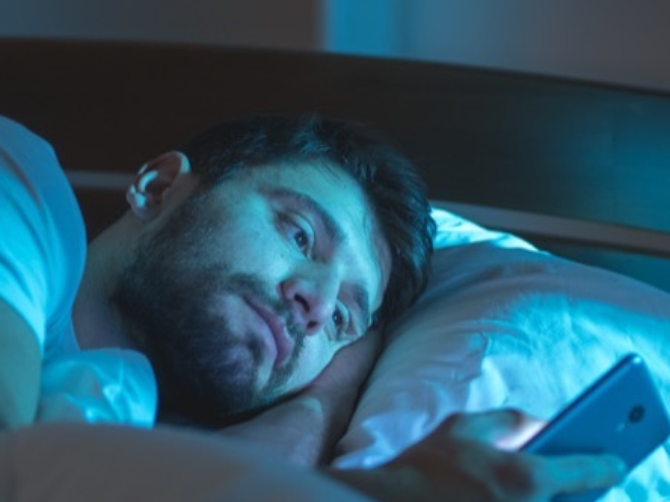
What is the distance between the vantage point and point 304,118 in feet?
5.33

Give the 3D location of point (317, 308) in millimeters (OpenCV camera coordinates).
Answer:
(-14, 46, 1455)

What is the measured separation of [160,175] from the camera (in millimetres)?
1616

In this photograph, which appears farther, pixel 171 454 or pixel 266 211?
pixel 266 211

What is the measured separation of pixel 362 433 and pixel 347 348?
0.20 metres

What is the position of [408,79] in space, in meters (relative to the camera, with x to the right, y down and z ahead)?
(0.07, -0.17, 1.81)

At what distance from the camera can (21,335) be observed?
4.19ft

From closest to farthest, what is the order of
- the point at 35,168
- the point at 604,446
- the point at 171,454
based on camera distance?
the point at 171,454 < the point at 604,446 < the point at 35,168

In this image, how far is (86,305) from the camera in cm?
157

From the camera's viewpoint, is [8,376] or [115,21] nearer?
[8,376]

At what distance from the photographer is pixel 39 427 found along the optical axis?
893 millimetres

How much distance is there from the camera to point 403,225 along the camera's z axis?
1.56 metres

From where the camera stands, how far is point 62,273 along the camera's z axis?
1.38 meters

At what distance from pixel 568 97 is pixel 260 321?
18.0 inches

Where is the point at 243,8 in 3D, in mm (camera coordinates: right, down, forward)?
(-136, -360, 2741)

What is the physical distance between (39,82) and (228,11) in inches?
34.4

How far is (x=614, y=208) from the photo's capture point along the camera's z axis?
1728mm

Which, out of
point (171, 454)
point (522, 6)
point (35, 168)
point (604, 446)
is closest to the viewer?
point (171, 454)

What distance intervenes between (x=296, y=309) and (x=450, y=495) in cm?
48

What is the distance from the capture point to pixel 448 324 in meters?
1.48

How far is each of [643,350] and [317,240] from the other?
281 millimetres

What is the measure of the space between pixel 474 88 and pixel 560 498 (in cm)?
81

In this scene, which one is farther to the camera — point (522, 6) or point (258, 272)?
point (522, 6)
